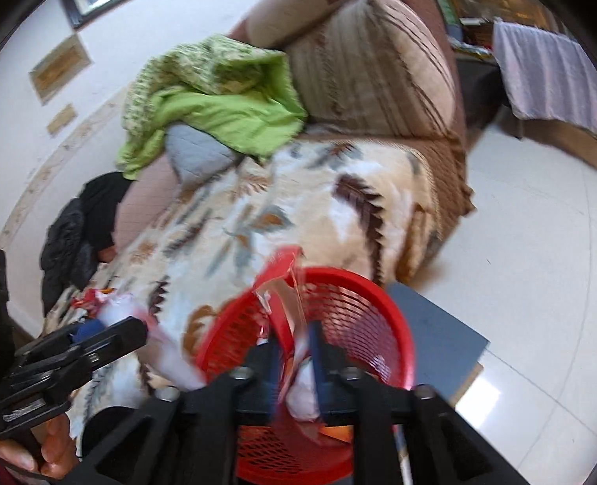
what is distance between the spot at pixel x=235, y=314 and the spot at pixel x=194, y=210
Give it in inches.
Around 17.3 in
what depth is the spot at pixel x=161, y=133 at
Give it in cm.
Around 75.1 cm
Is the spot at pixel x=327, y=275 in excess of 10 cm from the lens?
Yep
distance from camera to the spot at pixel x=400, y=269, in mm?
Around 403 mm
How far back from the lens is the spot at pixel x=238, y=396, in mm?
Around 66 mm
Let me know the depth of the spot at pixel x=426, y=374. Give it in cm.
Around 26.2 cm
